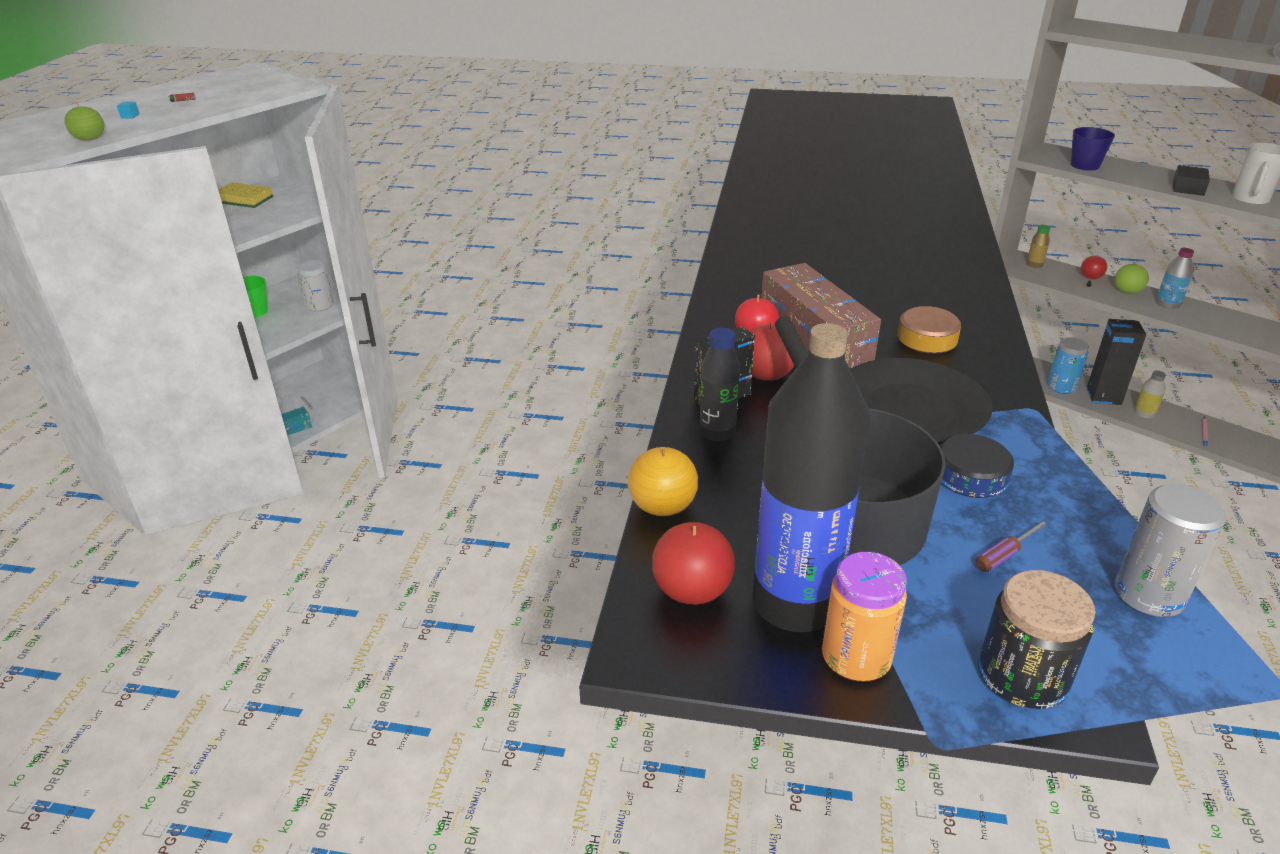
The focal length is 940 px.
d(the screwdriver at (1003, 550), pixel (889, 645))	0.22 m.
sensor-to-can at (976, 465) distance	1.07 m.
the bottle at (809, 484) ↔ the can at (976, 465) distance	0.35 m.
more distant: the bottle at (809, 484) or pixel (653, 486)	Pixel (653, 486).
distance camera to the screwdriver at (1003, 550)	0.98 m.
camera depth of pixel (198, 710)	1.71 m.
